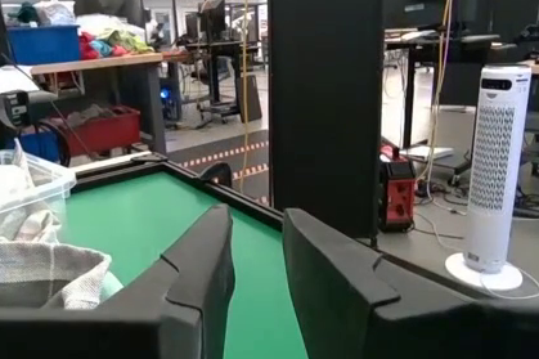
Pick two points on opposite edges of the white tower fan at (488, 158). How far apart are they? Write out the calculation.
True size ~ 93.6 cm
Endpoints: (483, 287), (492, 65)
Size in the image = sqrt((492 - 483)**2 + (287 - 65)**2) = 222 px
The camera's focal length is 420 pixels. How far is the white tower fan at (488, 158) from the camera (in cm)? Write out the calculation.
Depth = focal length * true size / size in the image = 420 * 93.6 / 222 = 177.1 cm
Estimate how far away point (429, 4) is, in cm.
271.2
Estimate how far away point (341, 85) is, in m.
1.925
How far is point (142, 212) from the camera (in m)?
0.661
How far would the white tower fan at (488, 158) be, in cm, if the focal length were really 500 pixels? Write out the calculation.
Depth = focal length * true size / size in the image = 500 * 93.6 / 222 = 210.8 cm
